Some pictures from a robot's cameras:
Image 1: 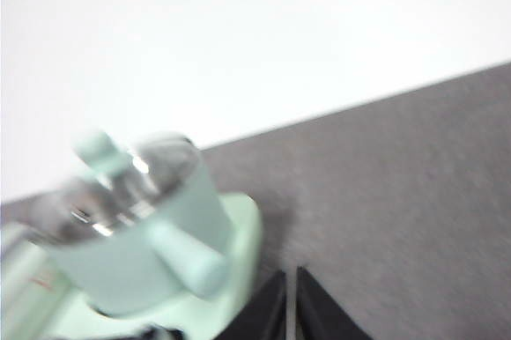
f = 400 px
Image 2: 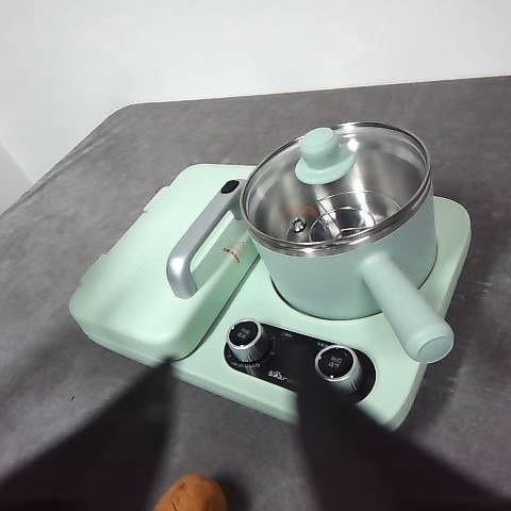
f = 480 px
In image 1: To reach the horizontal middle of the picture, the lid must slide right.
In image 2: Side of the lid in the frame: right.
